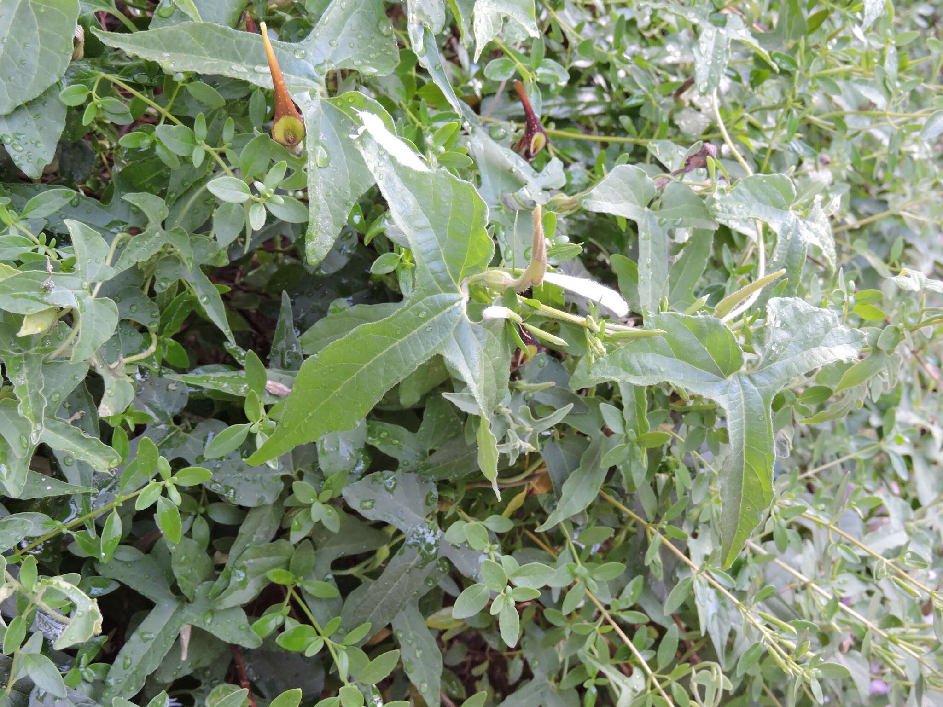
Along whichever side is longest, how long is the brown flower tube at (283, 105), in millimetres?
37
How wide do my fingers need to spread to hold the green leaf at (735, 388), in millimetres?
71
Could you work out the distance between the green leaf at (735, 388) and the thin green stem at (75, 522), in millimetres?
182
